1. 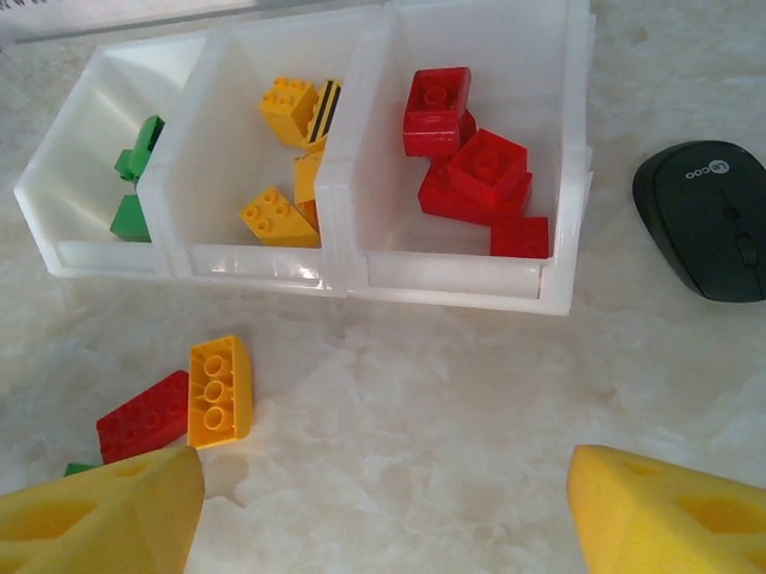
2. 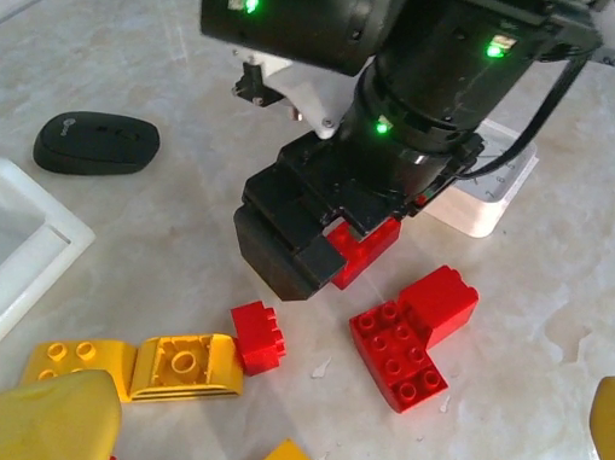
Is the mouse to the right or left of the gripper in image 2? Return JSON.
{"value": "left"}
